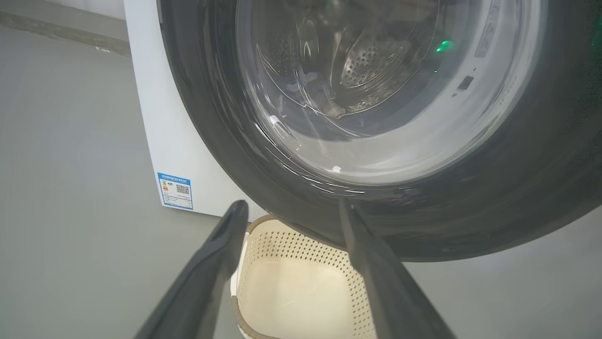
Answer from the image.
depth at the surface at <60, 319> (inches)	13.4
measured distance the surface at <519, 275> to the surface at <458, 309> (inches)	12.7
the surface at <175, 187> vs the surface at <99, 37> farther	surface at <99, 37>
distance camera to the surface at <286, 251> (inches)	20.1
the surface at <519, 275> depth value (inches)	26.9
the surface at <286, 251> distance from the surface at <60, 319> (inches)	15.6
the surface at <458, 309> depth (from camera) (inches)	21.6
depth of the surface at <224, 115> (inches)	12.6
